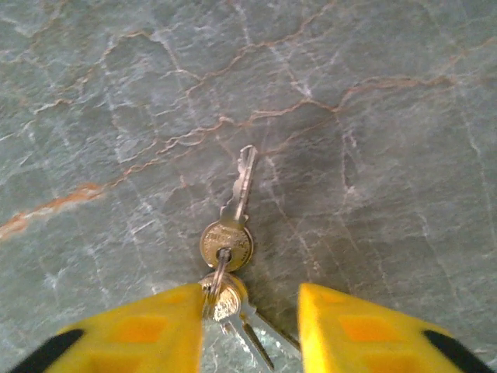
### How far above or below the gripper's pointing line does the key seen at column 228, row 232 sit in the in-hand camera? Measure in cm.
up by 1.7

### From the tips of the fingers, how far forward along the approach axis is the key seen at column 228, row 232? Measure in cm.
1.0

